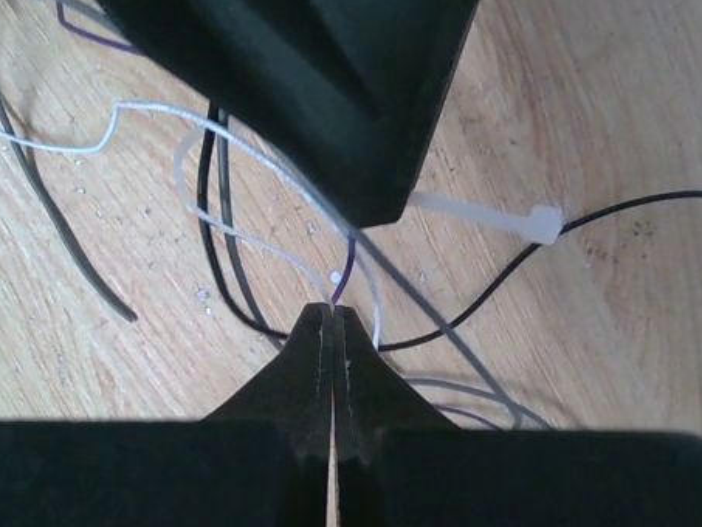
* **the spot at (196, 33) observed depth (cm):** 10.6
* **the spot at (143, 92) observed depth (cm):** 22.8
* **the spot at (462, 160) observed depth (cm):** 23.7
